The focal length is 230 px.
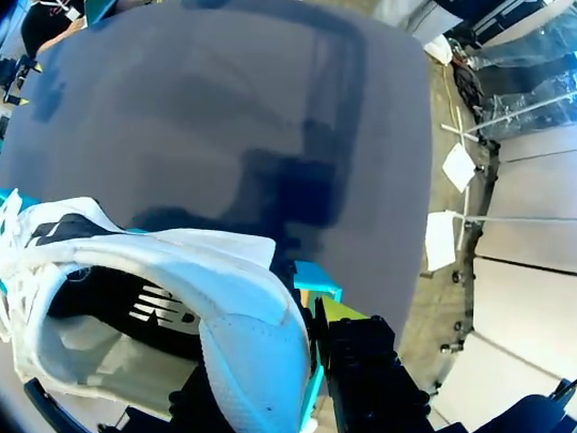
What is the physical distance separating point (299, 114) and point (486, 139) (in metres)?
1.846

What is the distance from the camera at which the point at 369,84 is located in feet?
1.344

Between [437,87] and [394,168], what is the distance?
1.532 meters

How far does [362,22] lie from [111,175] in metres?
0.708

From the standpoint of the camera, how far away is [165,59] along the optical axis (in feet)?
1.208

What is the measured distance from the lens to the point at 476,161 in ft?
4.225

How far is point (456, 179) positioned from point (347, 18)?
1.362 m

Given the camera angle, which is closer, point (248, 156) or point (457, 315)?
point (248, 156)

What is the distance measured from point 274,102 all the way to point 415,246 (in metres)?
0.409

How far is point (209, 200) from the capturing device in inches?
15.13

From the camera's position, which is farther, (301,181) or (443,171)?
(443,171)

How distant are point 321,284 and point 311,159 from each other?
0.230m

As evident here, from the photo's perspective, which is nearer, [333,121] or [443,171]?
[333,121]

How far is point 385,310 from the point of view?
415 millimetres

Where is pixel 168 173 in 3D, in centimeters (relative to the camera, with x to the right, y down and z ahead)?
(-22.7, -7.8, 37.7)

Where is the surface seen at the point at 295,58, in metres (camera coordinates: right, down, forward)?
(0.010, -0.335, 0.395)

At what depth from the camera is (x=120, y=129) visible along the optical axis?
14.32 inches

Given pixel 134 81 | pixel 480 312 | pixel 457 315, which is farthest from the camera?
pixel 457 315

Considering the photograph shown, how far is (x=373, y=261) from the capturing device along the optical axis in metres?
0.411

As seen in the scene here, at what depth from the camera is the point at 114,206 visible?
0.366 meters

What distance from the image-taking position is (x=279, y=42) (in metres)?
0.390

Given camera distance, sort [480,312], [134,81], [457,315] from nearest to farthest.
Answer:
[134,81] → [480,312] → [457,315]

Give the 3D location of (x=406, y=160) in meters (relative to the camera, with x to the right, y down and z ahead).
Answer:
(0.246, -0.116, 0.417)
